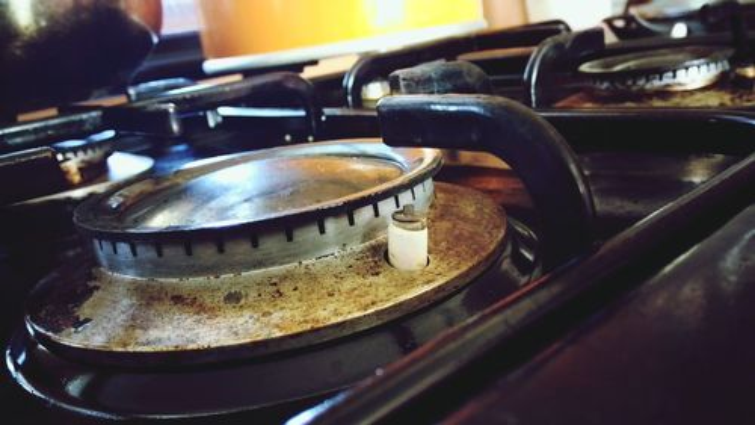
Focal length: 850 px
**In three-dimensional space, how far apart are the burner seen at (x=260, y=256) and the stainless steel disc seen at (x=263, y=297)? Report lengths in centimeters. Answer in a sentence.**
Taking depth into account, the burner seen at (x=260, y=256) and the stainless steel disc seen at (x=263, y=297) are 1 cm apart.

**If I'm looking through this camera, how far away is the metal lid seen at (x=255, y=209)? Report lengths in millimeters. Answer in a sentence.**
In this image, the depth of the metal lid seen at (x=255, y=209) is roughly 195 mm.

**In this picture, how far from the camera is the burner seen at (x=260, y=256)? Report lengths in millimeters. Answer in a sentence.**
From the viewpoint of this photo, the burner seen at (x=260, y=256) is 173 mm away.

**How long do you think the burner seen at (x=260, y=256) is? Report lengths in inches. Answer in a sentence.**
The physical length of the burner seen at (x=260, y=256) comes to roughly 4 in.

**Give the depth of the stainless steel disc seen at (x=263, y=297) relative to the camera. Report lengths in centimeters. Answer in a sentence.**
The camera sees the stainless steel disc seen at (x=263, y=297) at a depth of 17 cm.

